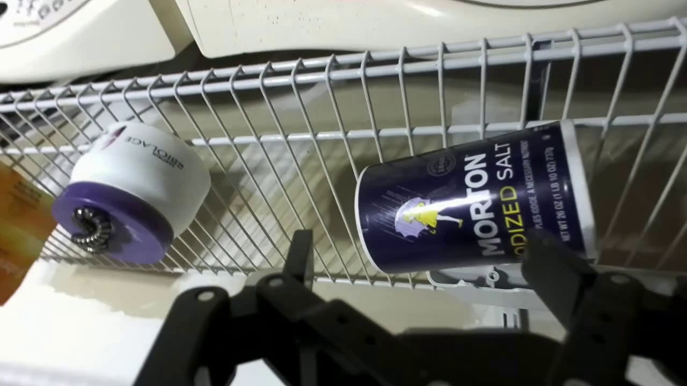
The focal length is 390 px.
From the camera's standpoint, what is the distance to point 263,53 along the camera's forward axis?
0.552 meters

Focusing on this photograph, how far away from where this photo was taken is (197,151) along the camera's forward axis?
358 millimetres

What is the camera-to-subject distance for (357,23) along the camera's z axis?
44.5 centimetres

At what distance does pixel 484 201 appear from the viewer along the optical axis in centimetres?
22.4

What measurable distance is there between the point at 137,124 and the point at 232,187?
103 mm

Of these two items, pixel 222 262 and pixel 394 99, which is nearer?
pixel 394 99

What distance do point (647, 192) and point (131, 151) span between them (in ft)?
1.290

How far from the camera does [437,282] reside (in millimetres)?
389

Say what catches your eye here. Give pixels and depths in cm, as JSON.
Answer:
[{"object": "orange box", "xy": [19, 231], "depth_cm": 41.6}, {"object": "rounded white purple-lidded jar", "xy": [145, 171], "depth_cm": 31.1}]

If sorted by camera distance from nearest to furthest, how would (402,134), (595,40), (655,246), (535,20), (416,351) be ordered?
(416,351), (595,40), (402,134), (655,246), (535,20)

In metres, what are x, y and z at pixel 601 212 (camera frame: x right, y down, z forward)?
(0.204, 0.013, 0.314)

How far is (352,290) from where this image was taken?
1.674 feet

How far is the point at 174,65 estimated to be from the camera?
1.930ft

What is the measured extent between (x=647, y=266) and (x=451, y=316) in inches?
7.61

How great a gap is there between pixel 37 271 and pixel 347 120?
2.291 feet

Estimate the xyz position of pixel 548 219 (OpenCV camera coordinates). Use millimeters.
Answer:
(108, 13, 211)

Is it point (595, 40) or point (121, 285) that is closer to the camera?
point (595, 40)

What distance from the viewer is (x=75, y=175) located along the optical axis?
12.20 inches
